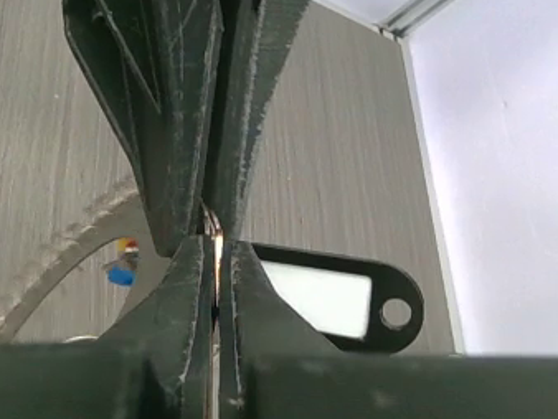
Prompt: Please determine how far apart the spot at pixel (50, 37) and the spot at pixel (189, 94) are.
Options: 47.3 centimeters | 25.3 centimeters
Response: 47.3 centimeters

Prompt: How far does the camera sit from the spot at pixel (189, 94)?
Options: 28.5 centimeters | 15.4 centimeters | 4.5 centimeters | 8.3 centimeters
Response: 15.4 centimeters

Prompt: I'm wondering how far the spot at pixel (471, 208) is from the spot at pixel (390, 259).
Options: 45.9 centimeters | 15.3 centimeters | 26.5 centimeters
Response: 15.3 centimeters

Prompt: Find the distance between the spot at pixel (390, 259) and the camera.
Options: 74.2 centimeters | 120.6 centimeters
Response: 74.2 centimeters

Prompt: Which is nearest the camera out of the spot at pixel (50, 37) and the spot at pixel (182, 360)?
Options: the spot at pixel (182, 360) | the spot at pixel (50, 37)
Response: the spot at pixel (182, 360)

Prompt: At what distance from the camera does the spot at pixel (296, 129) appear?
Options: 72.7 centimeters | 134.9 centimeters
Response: 72.7 centimeters

